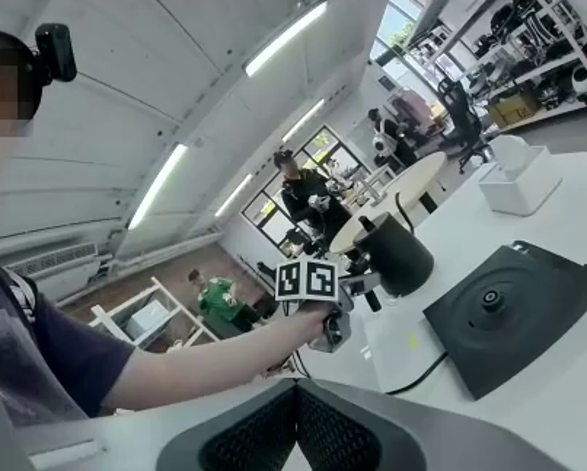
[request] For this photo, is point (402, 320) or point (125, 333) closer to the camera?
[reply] point (402, 320)
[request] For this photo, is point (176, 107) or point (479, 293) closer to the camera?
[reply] point (479, 293)
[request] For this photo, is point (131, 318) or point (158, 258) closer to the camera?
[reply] point (131, 318)
